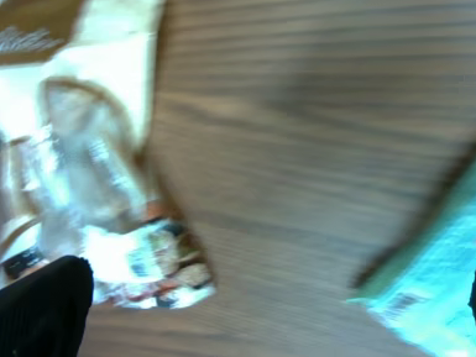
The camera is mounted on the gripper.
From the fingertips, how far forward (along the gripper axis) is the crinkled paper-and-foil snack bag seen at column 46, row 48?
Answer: The forward distance from the fingertips along the gripper's pointing direction to the crinkled paper-and-foil snack bag seen at column 46, row 48 is 13.2 centimetres.
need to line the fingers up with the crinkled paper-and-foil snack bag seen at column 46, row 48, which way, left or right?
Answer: From the hand's current position, the crinkled paper-and-foil snack bag seen at column 46, row 48 is to the left.
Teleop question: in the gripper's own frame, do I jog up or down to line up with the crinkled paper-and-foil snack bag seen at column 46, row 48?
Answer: For pointing at the crinkled paper-and-foil snack bag seen at column 46, row 48, the required vertical shift in the gripper's frame is up.
